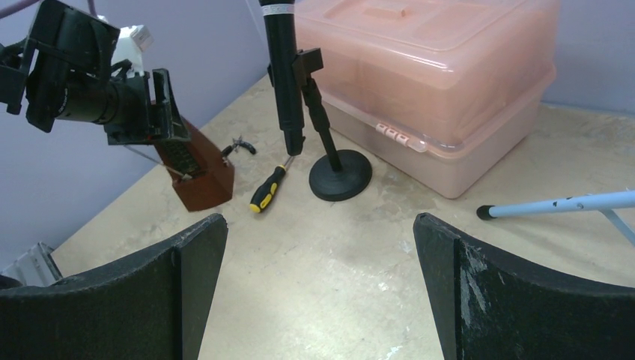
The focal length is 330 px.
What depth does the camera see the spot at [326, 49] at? 0.478 m
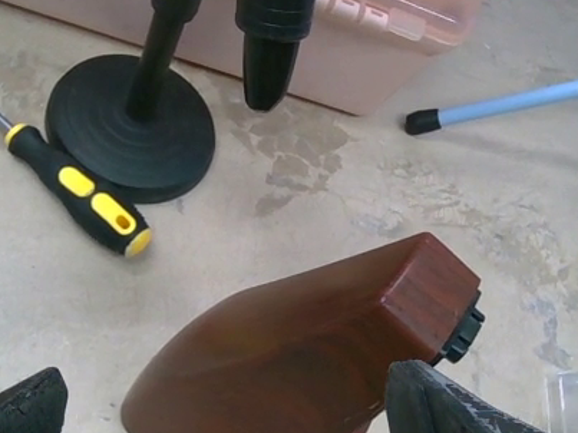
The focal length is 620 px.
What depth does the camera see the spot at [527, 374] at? 0.447 m
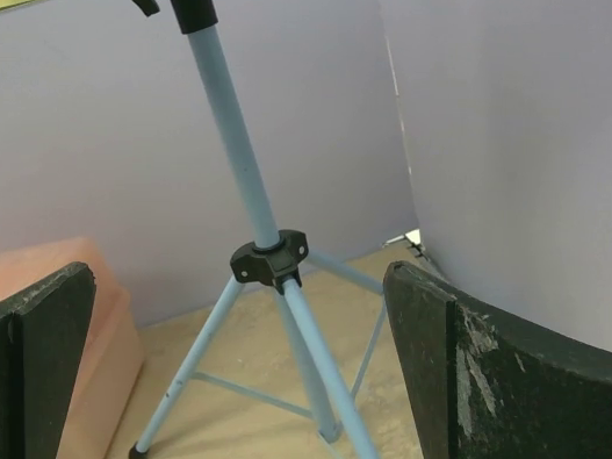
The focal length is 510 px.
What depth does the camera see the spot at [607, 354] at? 0.085 m
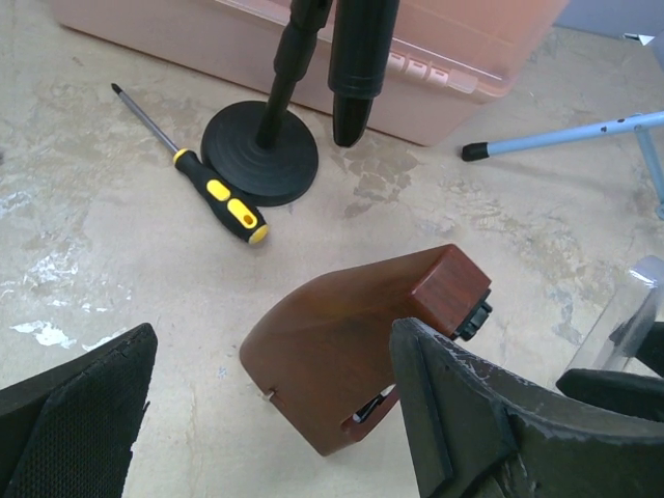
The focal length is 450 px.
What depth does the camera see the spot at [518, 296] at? 0.454 m
